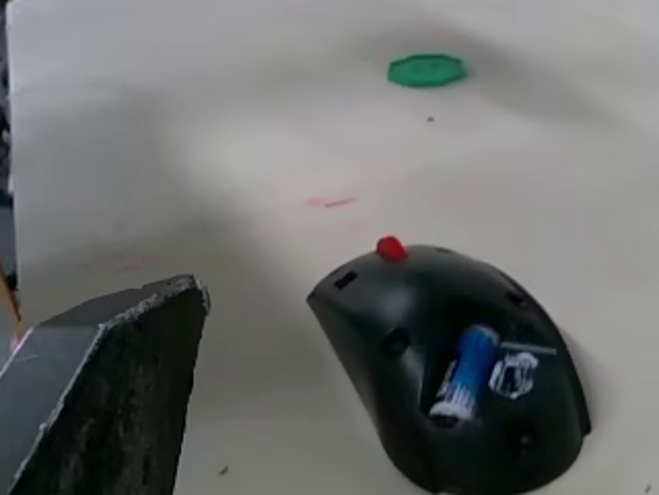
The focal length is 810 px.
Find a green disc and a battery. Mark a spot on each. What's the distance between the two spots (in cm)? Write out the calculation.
Green disc: at (425, 71), depth ≈ 47.5 cm
Battery: at (464, 374), depth ≈ 21.9 cm
Gap across the image ≈ 13.9 cm
Depth gap = 47.5 - 21.9 = 25.6 cm
Total distance = sqrt(gap across the image^2 + depth gap^2) = sqrt(13.9^2 + 25.6^2) = 29.1 cm
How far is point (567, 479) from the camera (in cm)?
21.2
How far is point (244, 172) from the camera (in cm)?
38.3
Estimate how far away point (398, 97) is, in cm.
44.9
